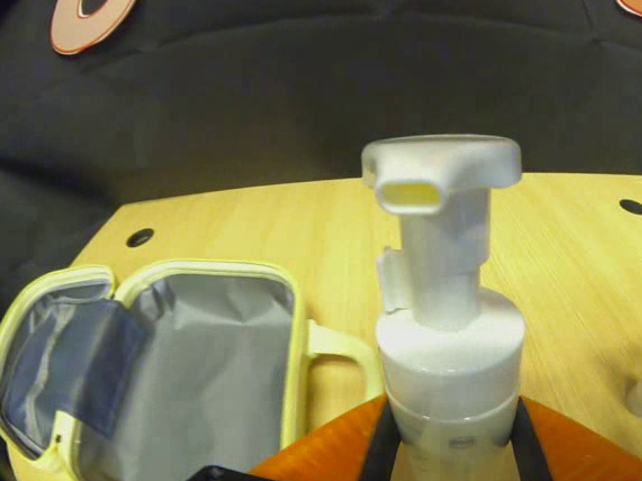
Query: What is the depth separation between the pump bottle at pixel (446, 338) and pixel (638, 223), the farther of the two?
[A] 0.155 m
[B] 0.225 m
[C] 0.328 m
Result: C
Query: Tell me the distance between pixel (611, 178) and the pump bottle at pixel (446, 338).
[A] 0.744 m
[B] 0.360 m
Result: A
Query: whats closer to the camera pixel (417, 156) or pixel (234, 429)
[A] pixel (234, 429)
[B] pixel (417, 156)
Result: B
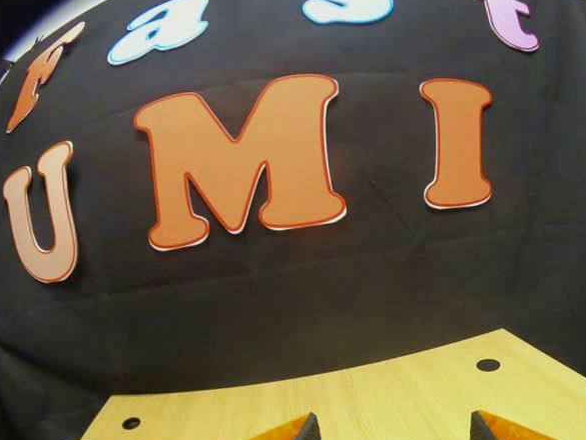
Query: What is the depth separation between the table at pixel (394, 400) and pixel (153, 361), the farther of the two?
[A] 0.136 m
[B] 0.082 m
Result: A
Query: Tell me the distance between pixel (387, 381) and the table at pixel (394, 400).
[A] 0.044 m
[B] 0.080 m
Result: B
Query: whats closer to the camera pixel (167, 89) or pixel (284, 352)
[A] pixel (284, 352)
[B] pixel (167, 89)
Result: B
